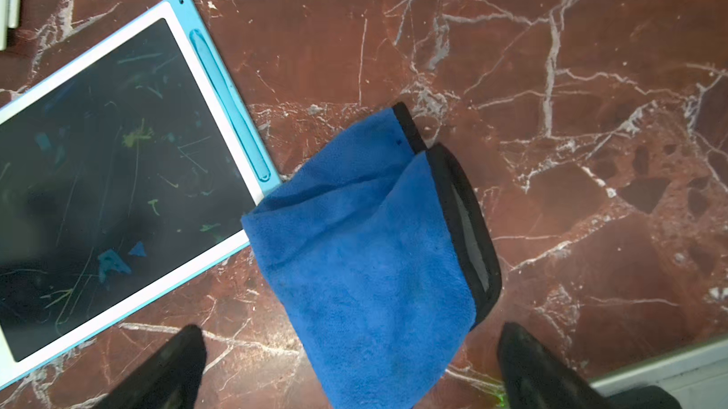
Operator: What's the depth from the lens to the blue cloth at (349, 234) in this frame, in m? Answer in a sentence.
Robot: The z-distance from the camera to the blue cloth at (349, 234) is 0.192 m.
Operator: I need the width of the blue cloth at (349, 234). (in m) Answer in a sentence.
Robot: A grasp on the blue cloth at (349, 234) requires a jaw opening of about 0.118 m.
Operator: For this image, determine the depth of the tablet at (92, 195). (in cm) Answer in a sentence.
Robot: The tablet at (92, 195) has a depth from the camera of 24.4 cm.
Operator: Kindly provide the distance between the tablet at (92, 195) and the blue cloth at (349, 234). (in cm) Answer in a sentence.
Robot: From the tablet at (92, 195) to the blue cloth at (349, 234) it is 21.5 cm.
